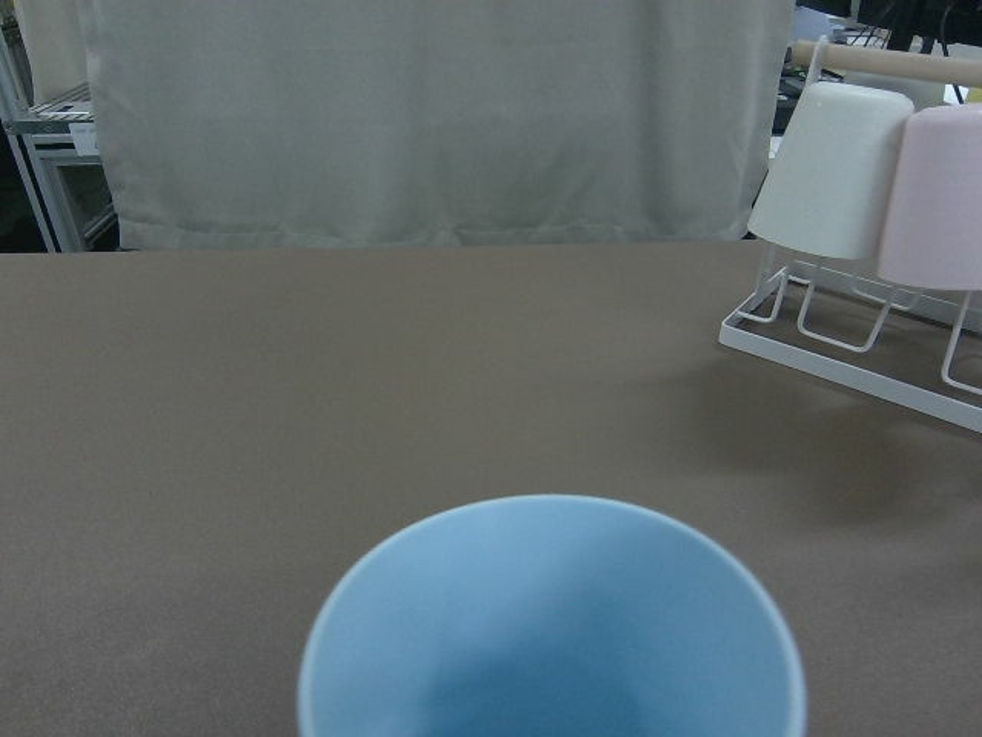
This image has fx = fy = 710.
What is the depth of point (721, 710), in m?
0.146
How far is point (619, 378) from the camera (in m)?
0.435
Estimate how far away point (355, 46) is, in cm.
104.7
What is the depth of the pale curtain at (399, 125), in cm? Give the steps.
Real size: about 104.2 cm
Opposite edges: (94, 125), (771, 125)
Size in pixels = 771 - 94 = 677 px
Depth = focal length * real size / size in pixels = 710 * 104.2 / 677 = 109.3 cm
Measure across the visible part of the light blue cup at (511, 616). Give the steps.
Real size: about 9.0 cm
Opposite edges: (318, 616), (781, 616)
Size in pixels = 781 - 318 = 463 px
